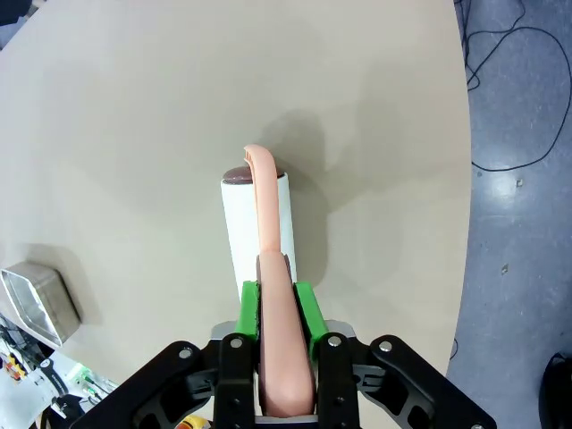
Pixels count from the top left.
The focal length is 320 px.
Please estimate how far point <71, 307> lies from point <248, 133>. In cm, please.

41.9

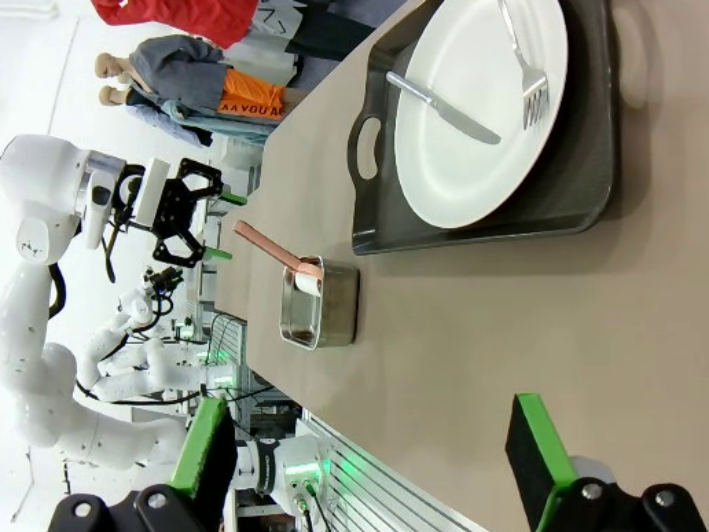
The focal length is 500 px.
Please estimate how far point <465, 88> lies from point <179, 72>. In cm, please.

292.0

